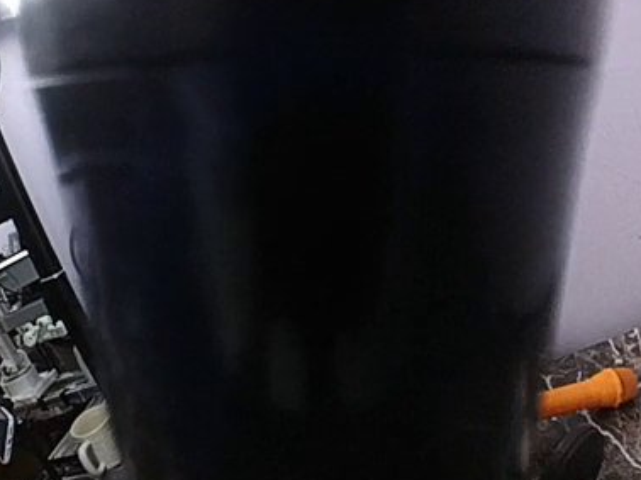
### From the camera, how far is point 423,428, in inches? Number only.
2.0

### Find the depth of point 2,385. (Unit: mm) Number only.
1336

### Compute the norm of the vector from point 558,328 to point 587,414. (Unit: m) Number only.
0.203

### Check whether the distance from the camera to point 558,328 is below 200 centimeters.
yes

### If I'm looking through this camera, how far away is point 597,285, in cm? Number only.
80.2

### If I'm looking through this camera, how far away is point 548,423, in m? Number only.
0.660

